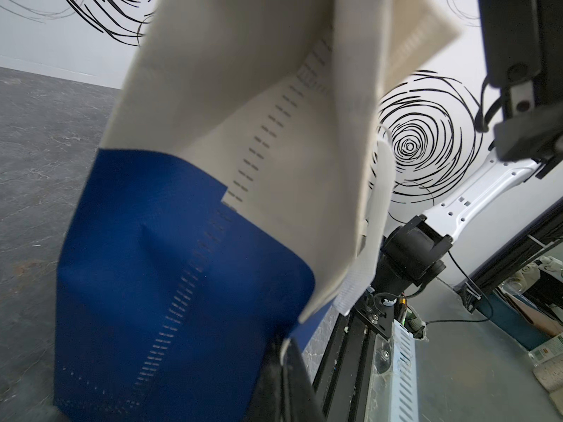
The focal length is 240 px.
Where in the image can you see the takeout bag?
(183,255)

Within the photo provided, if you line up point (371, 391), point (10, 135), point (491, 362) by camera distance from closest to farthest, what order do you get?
point (371, 391), point (10, 135), point (491, 362)

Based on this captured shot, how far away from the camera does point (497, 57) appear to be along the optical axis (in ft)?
0.421

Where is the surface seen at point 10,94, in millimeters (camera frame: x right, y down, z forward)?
(-435, -175, 378)

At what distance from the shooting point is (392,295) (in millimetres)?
418

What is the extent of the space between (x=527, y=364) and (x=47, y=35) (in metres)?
1.251

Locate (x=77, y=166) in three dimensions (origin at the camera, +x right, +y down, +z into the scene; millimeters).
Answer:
(-288, -59, 332)

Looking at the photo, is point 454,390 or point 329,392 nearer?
point 329,392

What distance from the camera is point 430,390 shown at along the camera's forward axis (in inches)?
13.24

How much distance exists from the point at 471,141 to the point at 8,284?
839 mm

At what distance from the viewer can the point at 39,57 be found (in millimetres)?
486

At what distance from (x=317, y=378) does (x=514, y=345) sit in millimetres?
644

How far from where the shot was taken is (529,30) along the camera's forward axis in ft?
0.389

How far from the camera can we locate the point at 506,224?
1.941ft

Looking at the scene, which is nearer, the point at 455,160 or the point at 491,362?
the point at 491,362

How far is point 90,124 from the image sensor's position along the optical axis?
16.67 inches

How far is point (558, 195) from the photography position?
54.0 centimetres

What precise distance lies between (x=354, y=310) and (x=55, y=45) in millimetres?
769
